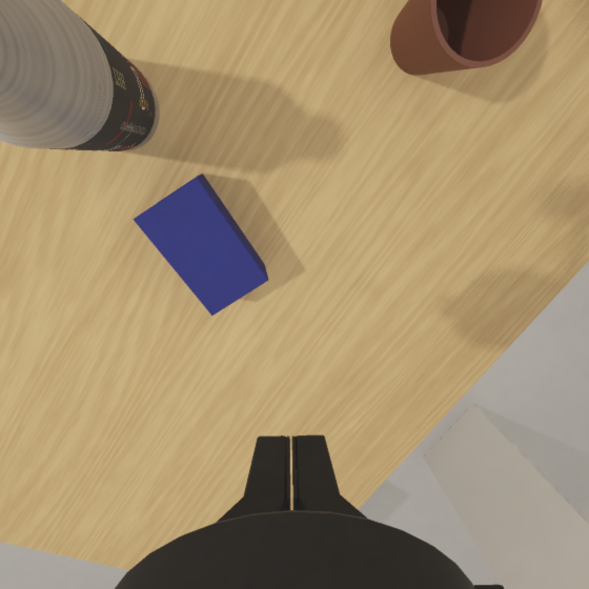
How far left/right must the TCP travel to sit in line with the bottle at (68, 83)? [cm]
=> Left 8.1 centimeters.
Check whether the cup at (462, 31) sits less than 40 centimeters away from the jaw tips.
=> Yep.
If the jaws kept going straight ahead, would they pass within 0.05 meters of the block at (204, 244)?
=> Nope.
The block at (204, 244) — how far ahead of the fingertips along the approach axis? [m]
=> 0.149 meters.
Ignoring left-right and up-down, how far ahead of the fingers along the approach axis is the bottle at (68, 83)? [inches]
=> 2.2 inches.
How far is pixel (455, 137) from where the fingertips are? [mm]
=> 283 millimeters.
